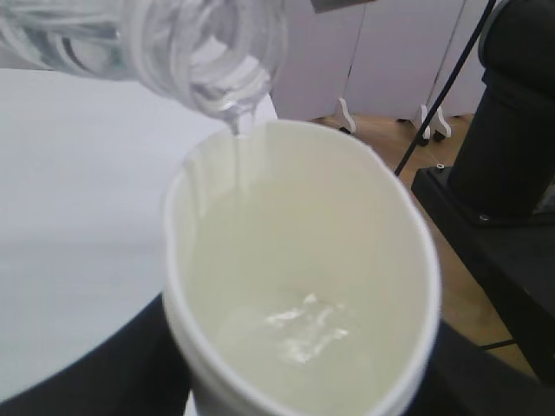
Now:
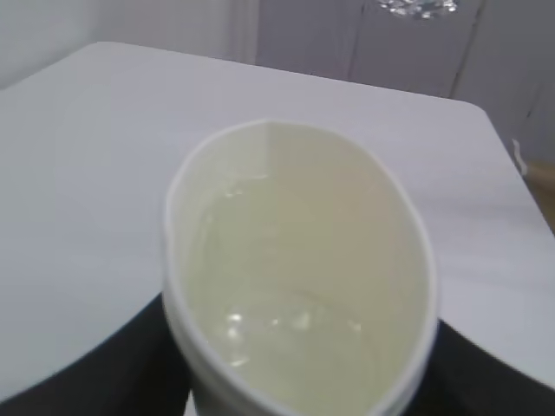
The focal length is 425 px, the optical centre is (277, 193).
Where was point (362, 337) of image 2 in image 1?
moved
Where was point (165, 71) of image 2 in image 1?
out of view
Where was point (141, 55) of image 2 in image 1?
out of view
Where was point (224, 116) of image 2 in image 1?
out of view
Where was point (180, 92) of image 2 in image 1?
out of view
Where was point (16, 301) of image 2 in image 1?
out of view
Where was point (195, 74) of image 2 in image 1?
out of view
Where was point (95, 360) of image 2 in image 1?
on the gripper
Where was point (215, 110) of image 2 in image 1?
out of view
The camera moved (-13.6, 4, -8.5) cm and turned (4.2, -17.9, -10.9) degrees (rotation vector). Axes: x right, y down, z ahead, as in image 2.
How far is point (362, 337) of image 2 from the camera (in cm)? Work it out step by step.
Same point in image 1: it moved, so can't triangulate
Depth: about 12.1 cm
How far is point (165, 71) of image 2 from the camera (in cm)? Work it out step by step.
Same point in image 1: out of view, so can't triangulate
Depth: about 59.3 cm
